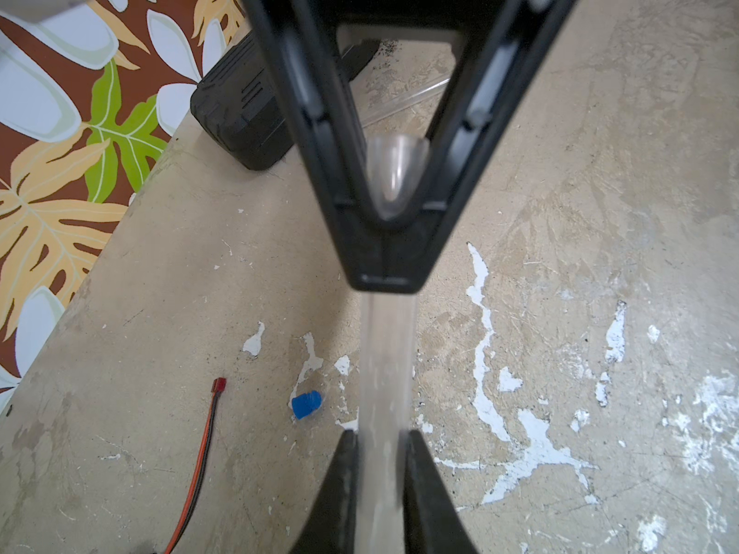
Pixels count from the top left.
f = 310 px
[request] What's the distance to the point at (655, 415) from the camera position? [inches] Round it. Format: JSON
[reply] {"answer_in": 7}
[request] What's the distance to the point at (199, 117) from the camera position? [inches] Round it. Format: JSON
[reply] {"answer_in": 15}
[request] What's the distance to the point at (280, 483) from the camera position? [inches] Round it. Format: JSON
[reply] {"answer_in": 10}
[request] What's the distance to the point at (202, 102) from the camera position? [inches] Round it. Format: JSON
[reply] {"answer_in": 15}
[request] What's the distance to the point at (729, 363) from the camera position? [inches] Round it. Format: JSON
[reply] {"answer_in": 7}
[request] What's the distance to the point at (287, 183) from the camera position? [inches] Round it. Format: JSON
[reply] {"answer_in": 15}
